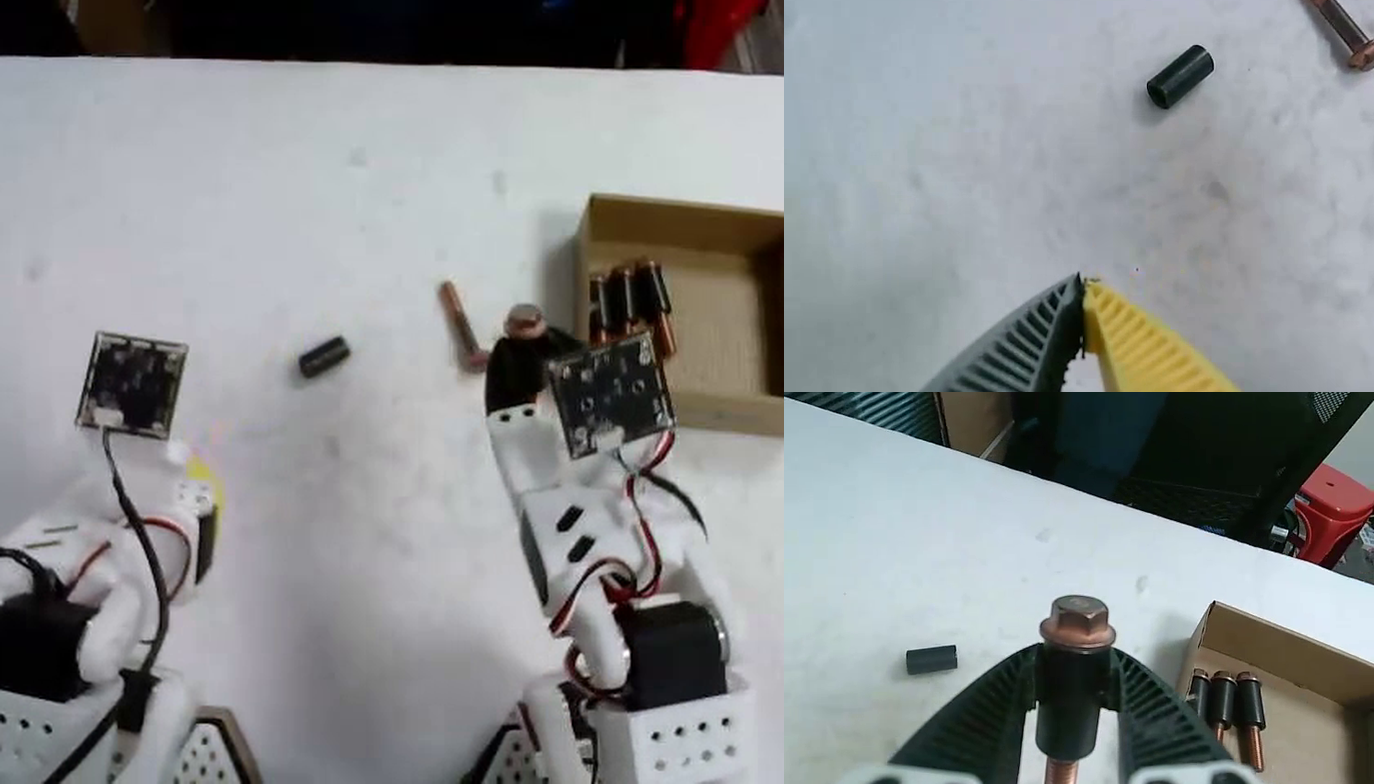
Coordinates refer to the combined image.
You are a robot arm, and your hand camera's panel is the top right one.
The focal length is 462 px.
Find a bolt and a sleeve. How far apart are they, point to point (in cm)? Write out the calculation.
Bolt: pixel (1339, 20), depth ≈ 26.2 cm
Sleeve: pixel (1180, 77), depth ≈ 24.1 cm
Offset across the image ≈ 10.0 cm
Depth offset = 26.2 - 24.1 = 2.1 cm
Total distance = √(offset across the image² + depth offset²) = √(10.0² + 2.1²) = 10.2 cm
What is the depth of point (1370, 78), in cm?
26.0
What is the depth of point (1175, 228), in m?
0.233
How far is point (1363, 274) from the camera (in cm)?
22.9
